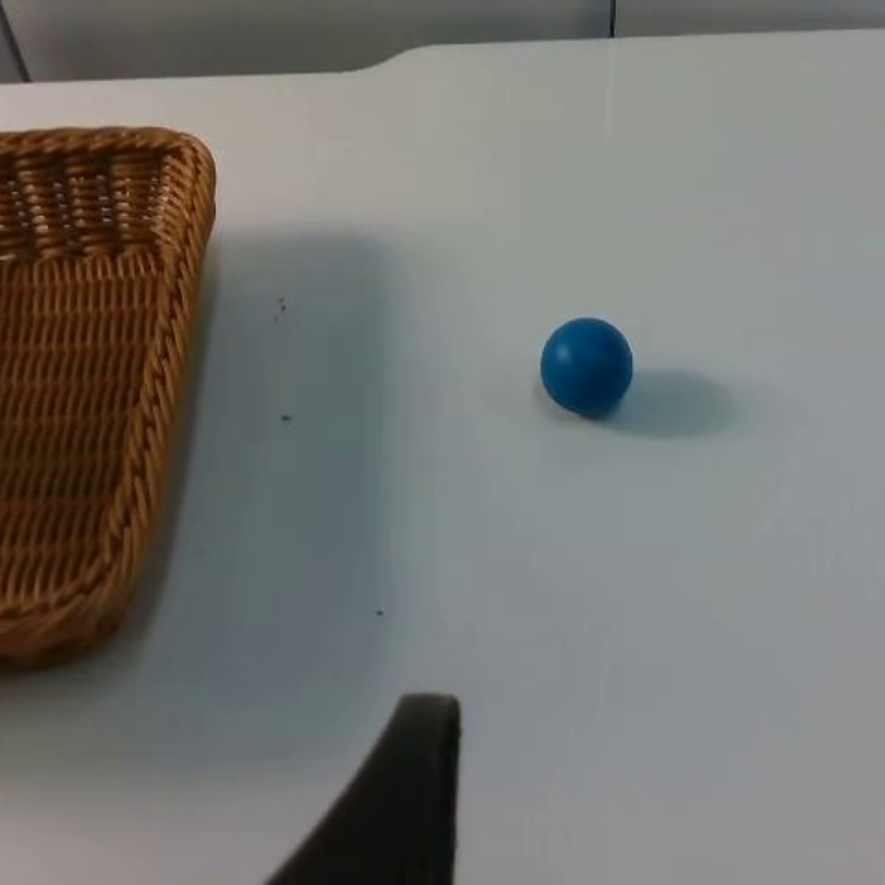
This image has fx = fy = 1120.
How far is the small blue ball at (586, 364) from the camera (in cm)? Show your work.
Real size ≈ 4.3 cm
Opposite edges: (564, 410), (607, 324)
Apparent size = √((607 − 564)² + (410 − 324)²) = 96 px
Depth = focal length × real size / apparent size = 1120 × 4.3 / 96 = 50.2 cm
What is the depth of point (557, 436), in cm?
51.8
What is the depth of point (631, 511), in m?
0.488
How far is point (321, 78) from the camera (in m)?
0.722
